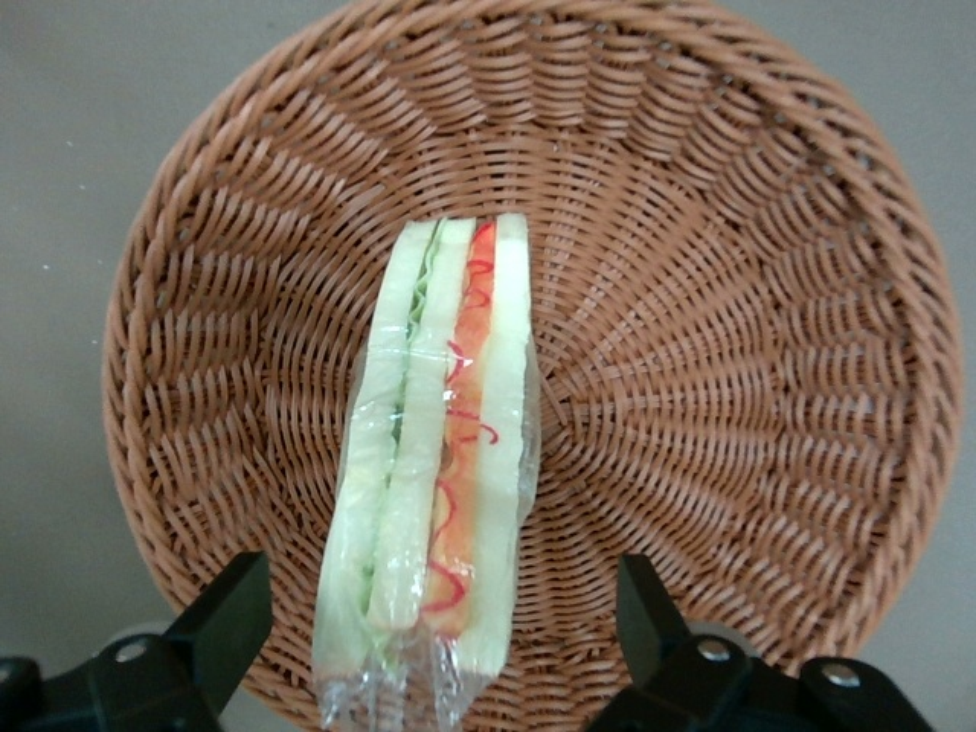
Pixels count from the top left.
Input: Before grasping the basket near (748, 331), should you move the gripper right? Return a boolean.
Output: True
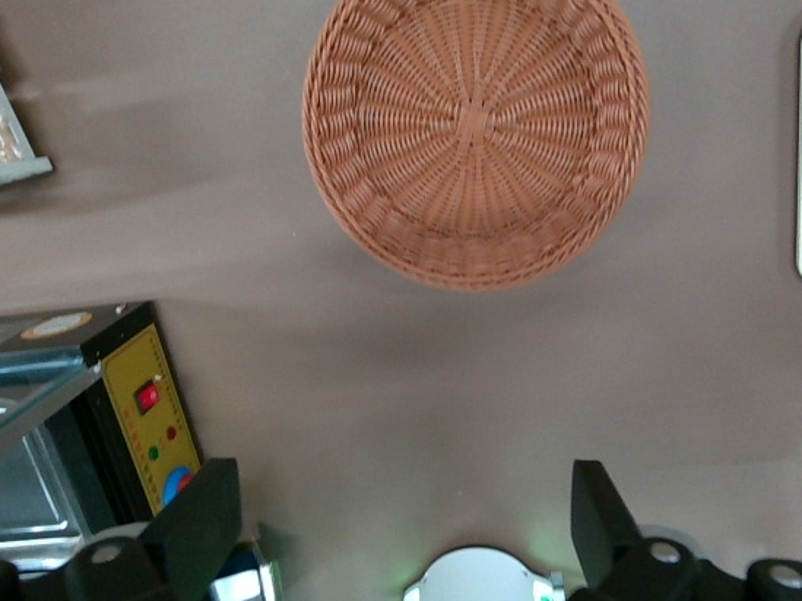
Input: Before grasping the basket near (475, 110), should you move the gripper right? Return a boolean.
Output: True
